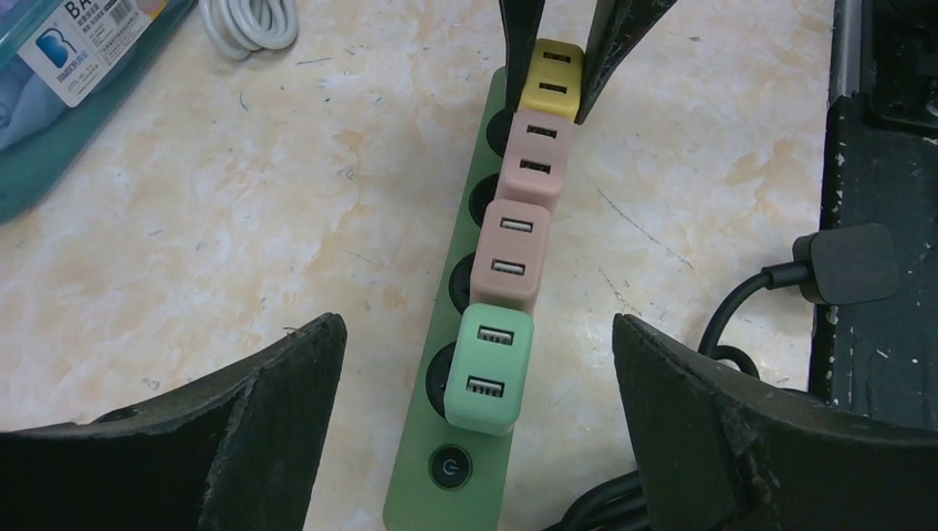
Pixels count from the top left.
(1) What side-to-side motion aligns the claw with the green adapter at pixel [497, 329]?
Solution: Right: 7 mm
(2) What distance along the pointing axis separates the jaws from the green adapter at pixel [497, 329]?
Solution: 9 mm
